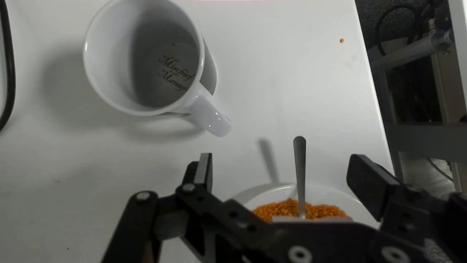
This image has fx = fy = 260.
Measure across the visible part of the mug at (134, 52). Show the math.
True span ≈ 12.4 cm
Edge pixels: (85, 40), (216, 74)
Span in pixels = √((216 − 85)² + (74 − 40)²) = 135 px
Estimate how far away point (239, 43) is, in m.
0.286
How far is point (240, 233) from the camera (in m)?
0.082
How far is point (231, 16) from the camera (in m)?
0.285
